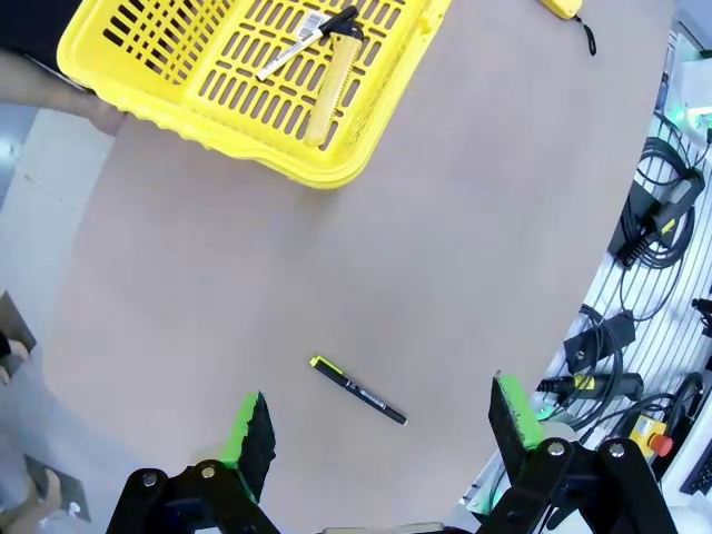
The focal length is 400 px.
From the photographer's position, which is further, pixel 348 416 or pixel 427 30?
pixel 348 416

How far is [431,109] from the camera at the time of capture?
0.415m

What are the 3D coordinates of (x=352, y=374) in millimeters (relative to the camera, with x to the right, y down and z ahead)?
(-2, 118, 443)

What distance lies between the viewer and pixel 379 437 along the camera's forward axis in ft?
1.484

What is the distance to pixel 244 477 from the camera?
0.101 metres

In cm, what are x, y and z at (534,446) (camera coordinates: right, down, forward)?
(4.8, 4.7, 9.3)

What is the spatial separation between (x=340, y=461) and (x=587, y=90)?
56.0cm

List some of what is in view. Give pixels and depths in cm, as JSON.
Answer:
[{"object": "marker", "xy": [306, 43], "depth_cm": 38.7}, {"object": "utility knife", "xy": [323, 96], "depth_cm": 39.3}]

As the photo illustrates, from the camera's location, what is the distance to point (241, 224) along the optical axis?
42.1cm

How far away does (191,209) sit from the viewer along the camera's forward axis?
1.370 ft

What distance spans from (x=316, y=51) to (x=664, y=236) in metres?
0.649

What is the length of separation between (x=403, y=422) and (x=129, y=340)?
1.119 ft

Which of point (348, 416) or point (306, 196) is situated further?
point (348, 416)

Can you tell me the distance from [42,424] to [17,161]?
1.166m

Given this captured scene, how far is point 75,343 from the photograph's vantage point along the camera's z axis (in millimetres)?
429

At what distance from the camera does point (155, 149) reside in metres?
0.408

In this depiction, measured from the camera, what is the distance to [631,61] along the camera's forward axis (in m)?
0.414

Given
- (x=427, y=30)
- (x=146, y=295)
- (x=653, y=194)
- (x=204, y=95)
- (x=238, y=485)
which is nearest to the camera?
(x=238, y=485)
